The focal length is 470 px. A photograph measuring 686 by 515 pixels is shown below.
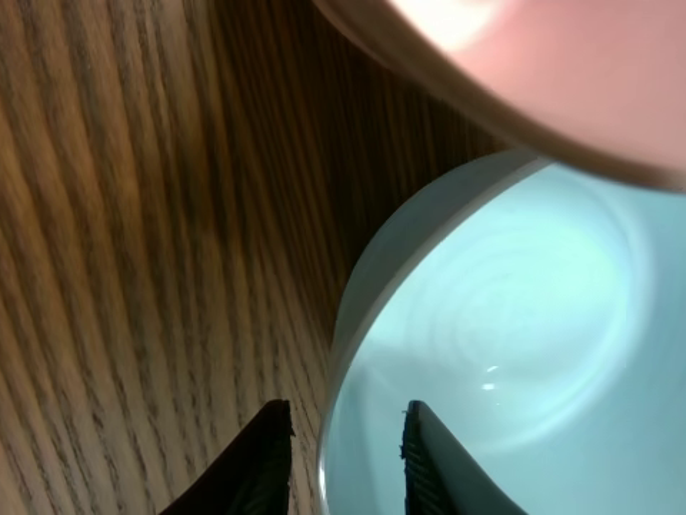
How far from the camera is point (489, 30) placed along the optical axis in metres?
0.10

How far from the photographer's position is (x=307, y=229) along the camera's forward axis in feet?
0.38

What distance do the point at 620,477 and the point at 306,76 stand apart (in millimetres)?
138

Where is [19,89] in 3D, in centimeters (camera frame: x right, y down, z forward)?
(-6.6, -3.4, 9.4)

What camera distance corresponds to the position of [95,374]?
11.9cm

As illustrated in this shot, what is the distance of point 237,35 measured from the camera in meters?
0.10

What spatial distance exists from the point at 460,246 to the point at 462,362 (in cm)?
3.6

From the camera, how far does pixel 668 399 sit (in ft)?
0.42

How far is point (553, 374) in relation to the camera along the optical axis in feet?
0.47

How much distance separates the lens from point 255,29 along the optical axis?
0.322 feet

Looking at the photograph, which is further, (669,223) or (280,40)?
(669,223)

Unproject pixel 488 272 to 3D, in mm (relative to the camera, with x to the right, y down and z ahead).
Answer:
(40, 4, 126)

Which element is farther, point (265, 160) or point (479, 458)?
point (479, 458)

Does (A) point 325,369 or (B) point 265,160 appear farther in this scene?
(A) point 325,369

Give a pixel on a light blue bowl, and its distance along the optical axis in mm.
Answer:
(565, 329), 137 mm

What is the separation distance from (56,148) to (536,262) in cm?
12.1

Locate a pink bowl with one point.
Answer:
(608, 72)

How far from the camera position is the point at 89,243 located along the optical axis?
0.11 m

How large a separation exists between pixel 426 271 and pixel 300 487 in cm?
8.0
